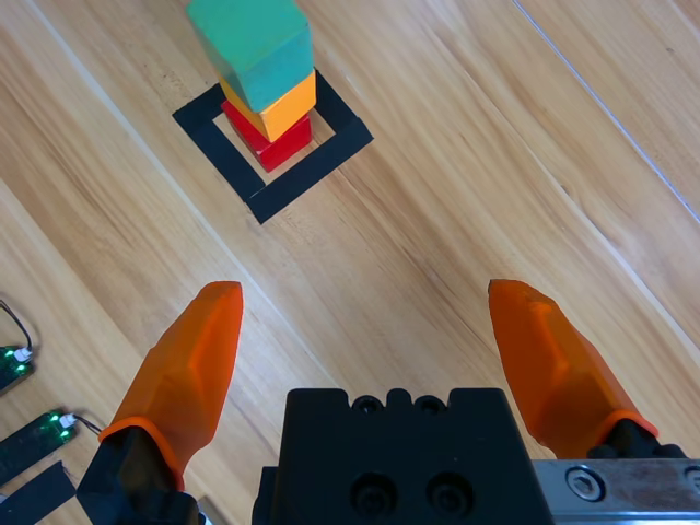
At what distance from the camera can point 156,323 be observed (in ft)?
0.953

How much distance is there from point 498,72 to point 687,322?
0.231 metres

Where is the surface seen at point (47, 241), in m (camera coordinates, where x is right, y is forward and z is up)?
(-0.207, 0.290, 0.021)

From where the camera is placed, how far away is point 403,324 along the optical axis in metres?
0.301

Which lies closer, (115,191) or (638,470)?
(638,470)

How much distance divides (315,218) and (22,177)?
0.204 metres

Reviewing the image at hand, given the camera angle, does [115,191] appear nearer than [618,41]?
Yes

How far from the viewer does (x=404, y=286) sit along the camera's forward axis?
0.993ft

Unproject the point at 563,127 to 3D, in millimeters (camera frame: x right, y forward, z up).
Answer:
(160, 317, 108)

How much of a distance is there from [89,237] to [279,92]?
0.574 feet

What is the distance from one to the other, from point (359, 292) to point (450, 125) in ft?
0.458

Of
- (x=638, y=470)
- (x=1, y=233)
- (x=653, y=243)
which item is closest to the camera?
(x=638, y=470)

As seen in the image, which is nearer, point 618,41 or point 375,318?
point 375,318

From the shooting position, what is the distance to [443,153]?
31.2 cm

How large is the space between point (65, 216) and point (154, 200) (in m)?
0.062

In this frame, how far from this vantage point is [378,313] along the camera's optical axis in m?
0.300

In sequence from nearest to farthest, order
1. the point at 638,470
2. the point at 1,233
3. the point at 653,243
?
the point at 638,470 → the point at 1,233 → the point at 653,243

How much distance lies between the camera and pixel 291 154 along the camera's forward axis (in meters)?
0.301

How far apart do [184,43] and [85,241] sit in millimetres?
157

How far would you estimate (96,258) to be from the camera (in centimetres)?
29.1

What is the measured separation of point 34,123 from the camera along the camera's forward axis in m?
0.296

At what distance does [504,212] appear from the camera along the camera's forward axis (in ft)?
1.020

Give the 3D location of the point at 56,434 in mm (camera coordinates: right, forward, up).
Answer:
(-188, 272, -105)
